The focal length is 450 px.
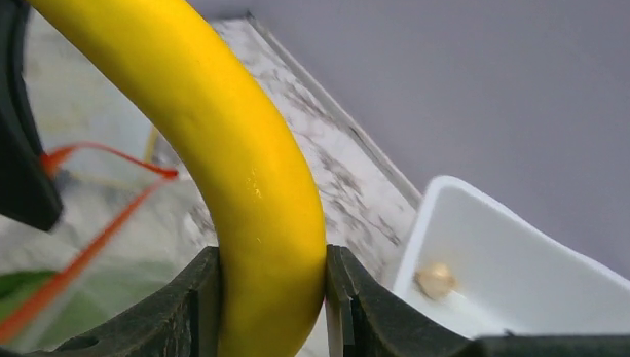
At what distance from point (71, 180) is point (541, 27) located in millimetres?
575

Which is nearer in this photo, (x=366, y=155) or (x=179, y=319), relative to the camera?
(x=179, y=319)

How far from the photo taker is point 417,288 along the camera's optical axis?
0.599 metres

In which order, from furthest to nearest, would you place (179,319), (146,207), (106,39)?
(146,207) > (106,39) > (179,319)

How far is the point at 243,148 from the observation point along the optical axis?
11.9cm

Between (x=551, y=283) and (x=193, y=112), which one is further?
(x=551, y=283)

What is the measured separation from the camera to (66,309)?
41.3 cm

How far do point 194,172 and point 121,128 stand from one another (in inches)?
16.34

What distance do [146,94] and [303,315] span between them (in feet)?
0.252

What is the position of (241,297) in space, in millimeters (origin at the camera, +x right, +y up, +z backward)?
(-22, -35, -127)

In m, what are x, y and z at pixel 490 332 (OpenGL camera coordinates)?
(0.235, -0.207, -0.595)

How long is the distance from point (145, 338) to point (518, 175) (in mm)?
620

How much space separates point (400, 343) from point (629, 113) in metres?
0.551

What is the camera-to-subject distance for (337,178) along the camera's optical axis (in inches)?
26.82

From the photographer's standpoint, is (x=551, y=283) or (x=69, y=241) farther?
(x=551, y=283)

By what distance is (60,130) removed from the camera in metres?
0.475

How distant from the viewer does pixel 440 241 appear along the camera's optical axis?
580 mm

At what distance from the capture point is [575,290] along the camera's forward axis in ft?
1.804

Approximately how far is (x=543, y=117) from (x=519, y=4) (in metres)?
0.140

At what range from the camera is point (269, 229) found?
12.2 cm

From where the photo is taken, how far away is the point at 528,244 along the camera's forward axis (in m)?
0.542

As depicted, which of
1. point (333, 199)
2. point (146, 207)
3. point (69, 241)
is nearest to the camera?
point (69, 241)

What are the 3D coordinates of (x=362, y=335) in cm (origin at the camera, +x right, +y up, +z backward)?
(0.8, -2.7, -7.6)
